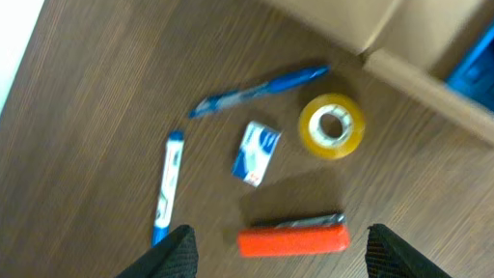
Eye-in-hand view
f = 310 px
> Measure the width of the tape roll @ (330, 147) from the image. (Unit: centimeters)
5.7
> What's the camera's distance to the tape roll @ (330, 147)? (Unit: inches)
10.8
